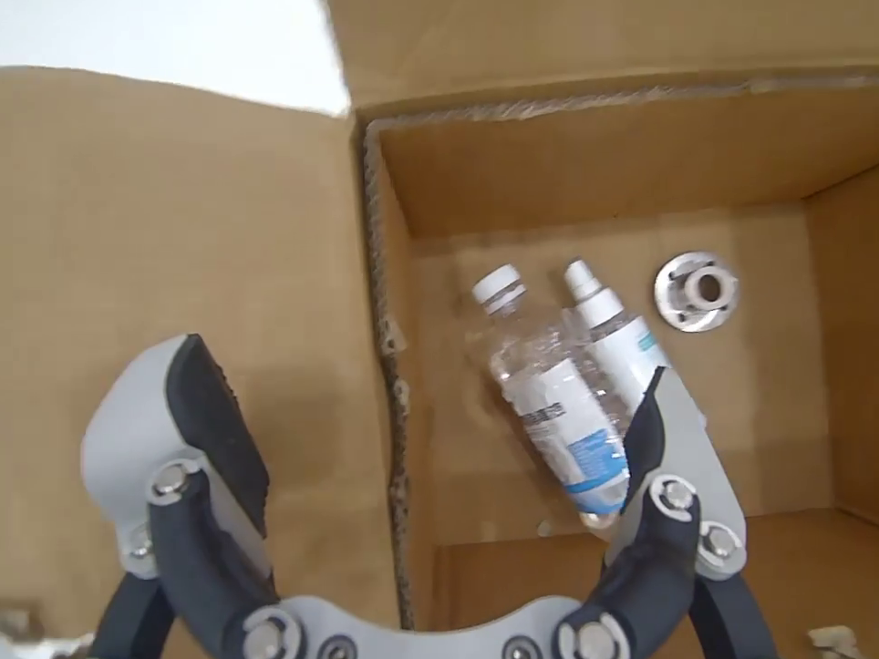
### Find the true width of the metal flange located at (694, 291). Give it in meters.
My estimate is 0.059m.

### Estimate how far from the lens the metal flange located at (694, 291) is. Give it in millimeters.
295mm or so.

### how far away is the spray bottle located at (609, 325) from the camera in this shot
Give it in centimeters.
That's 28.2cm.

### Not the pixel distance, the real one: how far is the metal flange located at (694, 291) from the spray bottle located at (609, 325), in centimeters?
They're about 7.0cm apart.

